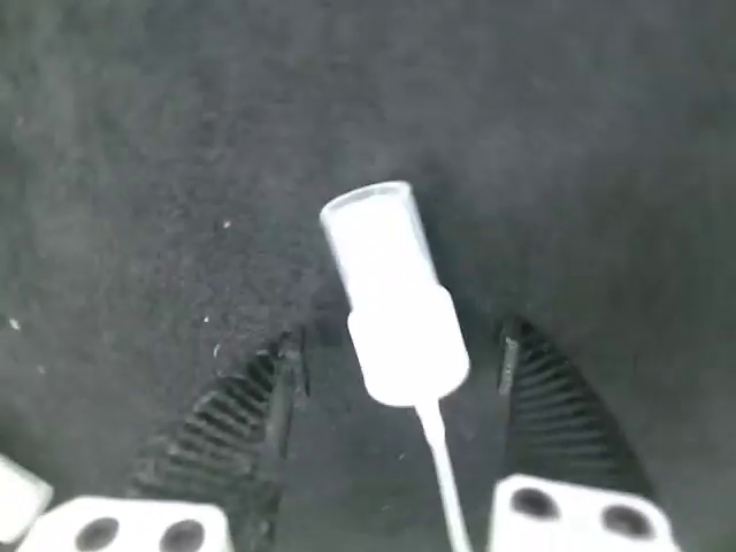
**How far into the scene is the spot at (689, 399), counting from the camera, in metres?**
Its depth is about 0.138m.

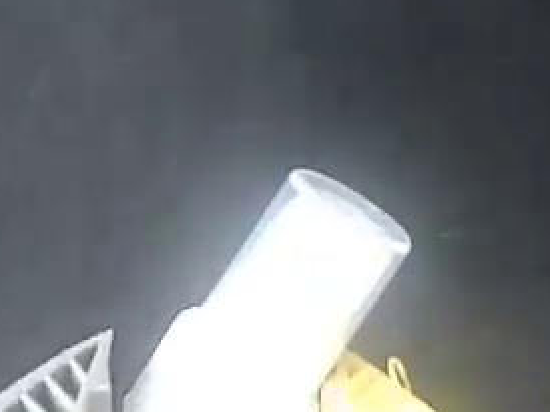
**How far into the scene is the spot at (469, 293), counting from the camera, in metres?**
Its depth is about 0.168m.

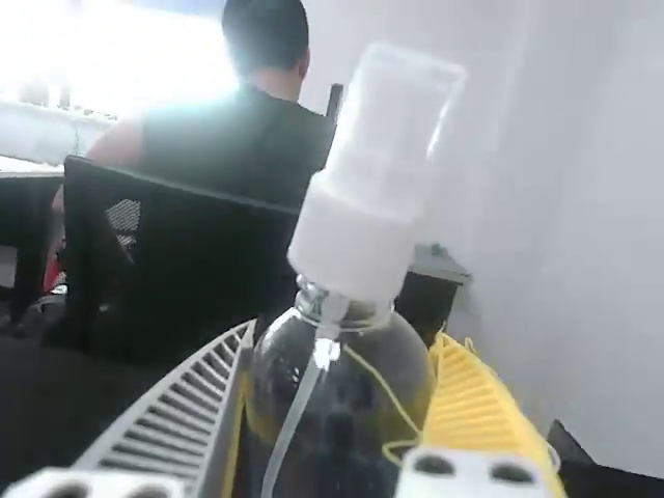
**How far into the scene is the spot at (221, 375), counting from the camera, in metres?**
Its depth is about 0.105m.

